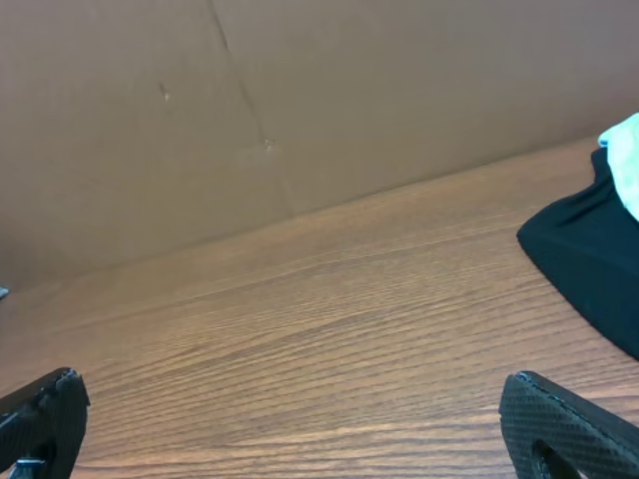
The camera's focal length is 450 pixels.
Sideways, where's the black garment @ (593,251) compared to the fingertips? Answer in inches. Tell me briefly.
Something like 9.5 inches to the right.
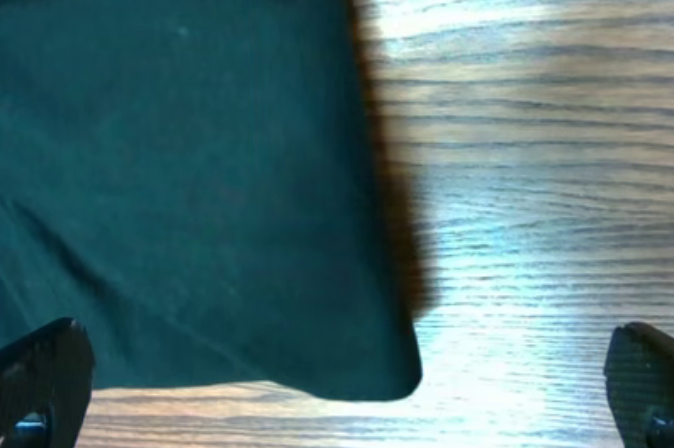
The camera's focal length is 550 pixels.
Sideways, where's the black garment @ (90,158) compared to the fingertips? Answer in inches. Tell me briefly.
Something like 4.1 inches to the left.
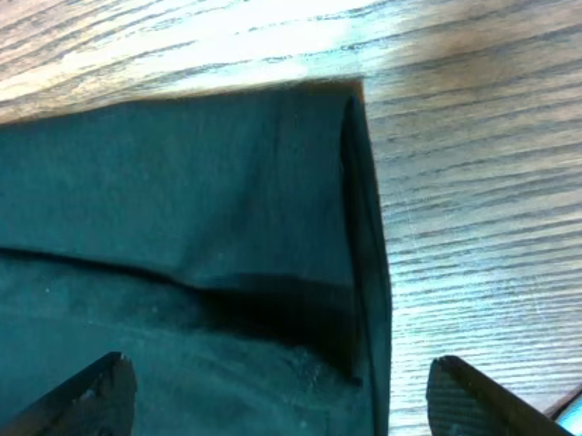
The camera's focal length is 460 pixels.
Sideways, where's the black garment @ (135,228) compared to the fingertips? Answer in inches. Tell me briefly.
Something like 2.1 inches to the left.
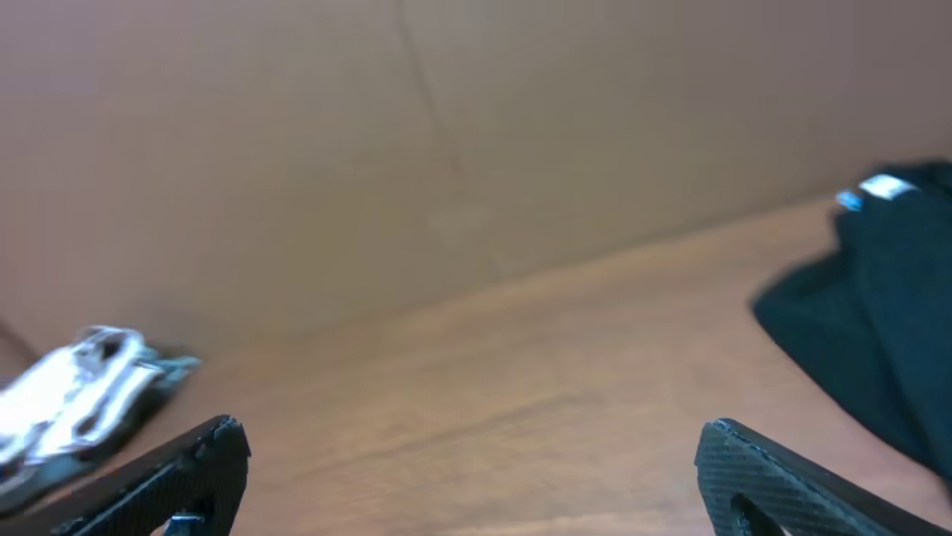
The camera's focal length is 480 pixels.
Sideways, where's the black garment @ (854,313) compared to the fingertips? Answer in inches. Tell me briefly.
Something like 11.1 inches to the right.
